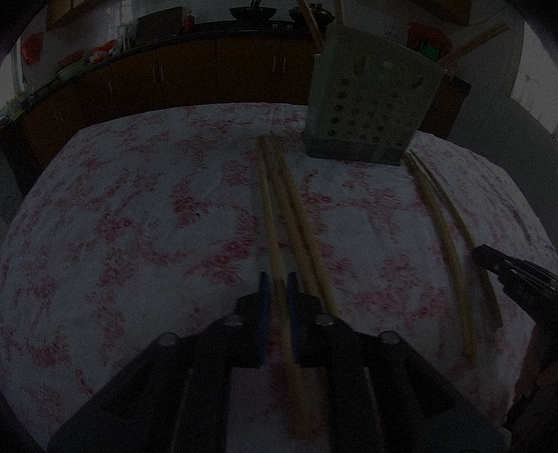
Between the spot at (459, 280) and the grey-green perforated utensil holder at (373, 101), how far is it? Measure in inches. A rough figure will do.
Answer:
7
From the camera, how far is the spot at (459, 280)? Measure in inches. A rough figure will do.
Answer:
5
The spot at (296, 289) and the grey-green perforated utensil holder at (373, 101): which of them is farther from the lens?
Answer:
grey-green perforated utensil holder at (373, 101)
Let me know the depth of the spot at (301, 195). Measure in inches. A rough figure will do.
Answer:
7
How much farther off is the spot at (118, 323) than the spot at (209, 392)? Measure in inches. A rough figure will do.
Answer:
2
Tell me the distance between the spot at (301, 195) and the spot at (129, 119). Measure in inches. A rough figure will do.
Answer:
13
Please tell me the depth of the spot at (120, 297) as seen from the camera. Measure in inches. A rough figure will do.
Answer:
4
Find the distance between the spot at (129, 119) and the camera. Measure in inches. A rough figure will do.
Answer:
10
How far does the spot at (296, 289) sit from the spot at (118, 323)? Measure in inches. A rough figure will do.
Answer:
4
